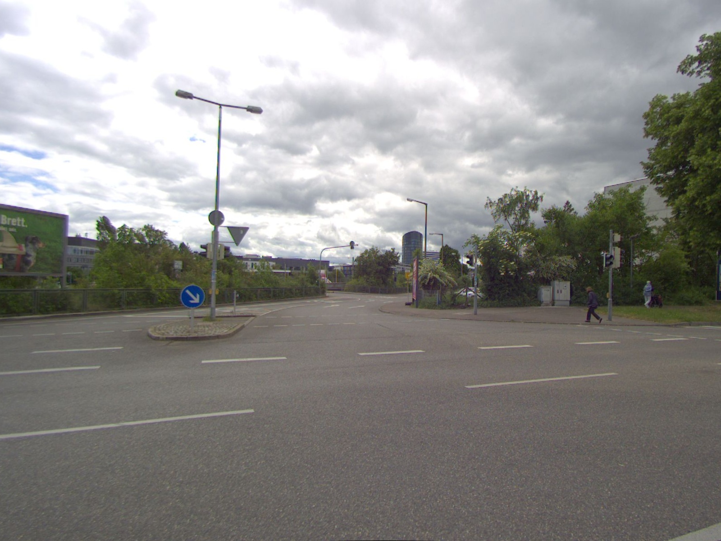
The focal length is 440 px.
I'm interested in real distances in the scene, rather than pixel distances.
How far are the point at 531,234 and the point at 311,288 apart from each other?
29.0 m

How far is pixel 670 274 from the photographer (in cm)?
2980

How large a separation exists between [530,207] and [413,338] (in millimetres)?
17430

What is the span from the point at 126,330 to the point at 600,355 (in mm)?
12465

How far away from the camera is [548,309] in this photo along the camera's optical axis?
845 inches

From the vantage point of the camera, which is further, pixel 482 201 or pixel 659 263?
pixel 659 263

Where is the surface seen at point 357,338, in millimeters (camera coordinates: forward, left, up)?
(11460, 78, -1679)

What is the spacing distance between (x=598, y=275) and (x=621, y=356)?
2081 cm

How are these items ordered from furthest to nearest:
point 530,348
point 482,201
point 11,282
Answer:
1. point 482,201
2. point 11,282
3. point 530,348

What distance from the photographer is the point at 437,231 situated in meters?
67.5

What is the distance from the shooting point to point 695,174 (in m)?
21.6

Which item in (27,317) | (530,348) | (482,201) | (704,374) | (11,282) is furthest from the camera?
(482,201)

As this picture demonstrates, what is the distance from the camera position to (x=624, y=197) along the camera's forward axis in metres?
31.2

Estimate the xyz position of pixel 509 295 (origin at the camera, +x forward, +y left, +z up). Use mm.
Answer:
(24701, -8461, -1370)

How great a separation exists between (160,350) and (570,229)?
25790 millimetres

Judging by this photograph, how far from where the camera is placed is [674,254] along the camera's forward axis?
29154 mm

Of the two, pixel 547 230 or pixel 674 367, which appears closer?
pixel 674 367

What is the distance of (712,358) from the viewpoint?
333 inches

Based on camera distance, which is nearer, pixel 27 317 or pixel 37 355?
pixel 37 355

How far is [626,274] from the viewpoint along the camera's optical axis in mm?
27110

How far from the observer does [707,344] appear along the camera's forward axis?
1069 centimetres

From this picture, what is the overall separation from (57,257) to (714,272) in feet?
133

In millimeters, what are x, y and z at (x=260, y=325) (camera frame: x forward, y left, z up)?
(14710, 3247, -1730)
